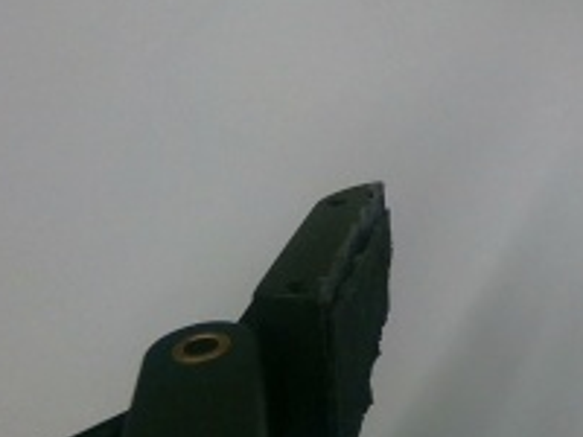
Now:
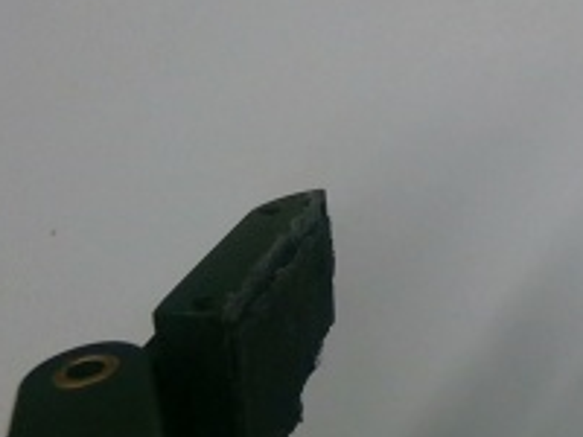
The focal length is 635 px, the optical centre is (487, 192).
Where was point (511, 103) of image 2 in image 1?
[401, 129]
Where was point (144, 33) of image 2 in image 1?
[17, 92]
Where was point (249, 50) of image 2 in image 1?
[129, 101]
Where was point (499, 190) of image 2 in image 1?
[392, 223]
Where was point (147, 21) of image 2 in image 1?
[19, 79]
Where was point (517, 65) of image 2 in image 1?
[406, 89]
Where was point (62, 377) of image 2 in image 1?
on the gripper
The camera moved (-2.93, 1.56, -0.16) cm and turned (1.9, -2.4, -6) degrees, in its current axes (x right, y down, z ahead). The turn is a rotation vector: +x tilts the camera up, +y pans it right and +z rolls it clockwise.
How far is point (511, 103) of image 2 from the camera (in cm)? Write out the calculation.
In image 1: (401, 129)
Lens distortion: small
Corrected for the turn = (401, 129) rotated by (-1.9, 2.4, 6) degrees = (434, 143)
Shift in x = 434 - 511 = -77 px
Pixels from centre = 434 - 487 = -53 px
Depth = (focal length * move right - pixels from centre * move ahead) / shift = (635 * (-2.93) - (-53) * (-0.16)) / (-77) = (-1860.55 - 8.48) / (-77) = -1869.03 / (-77) = 24.3 cm
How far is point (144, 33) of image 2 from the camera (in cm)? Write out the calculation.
In image 1: (17, 92)
Lens distortion: too large to triangulate
Depth ≈ 25.6 cm
